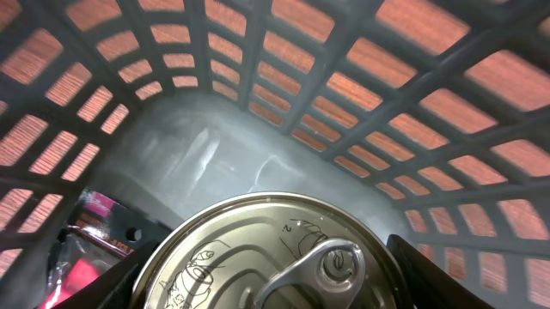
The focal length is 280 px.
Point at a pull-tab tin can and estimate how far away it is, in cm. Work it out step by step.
Location: (271, 251)
Endpoints: (155, 250), (388, 250)
Apparent span = 388 − 155 = 233 px
Real span ≈ 6.6 cm
Depth = focal length × real span / apparent span = 280 × 6.6 / 233 = 7.9 cm
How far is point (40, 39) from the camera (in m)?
0.11
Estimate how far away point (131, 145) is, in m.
0.20
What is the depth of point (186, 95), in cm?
20.2
